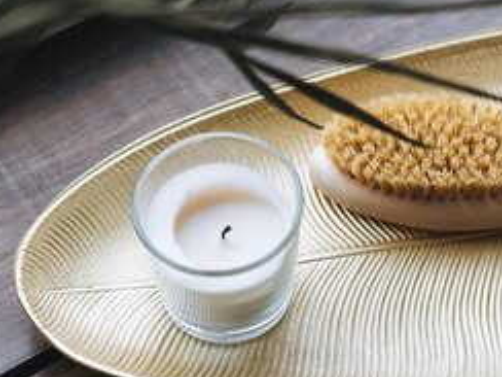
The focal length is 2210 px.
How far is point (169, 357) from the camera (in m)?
0.796
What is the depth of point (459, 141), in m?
0.823
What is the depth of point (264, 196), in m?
0.809
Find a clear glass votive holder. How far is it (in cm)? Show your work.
Position in the image: (221, 233)
Endpoints: (210, 132), (233, 340)
Size in pixels = sqrt((233 - 210)**2 + (340 - 132)**2) = 209 px
Actual size ~ 7.6 cm
Distance from the camera = focal length * actual size / size in pixels = 2210 * 7.6 / 209 = 80.4 cm
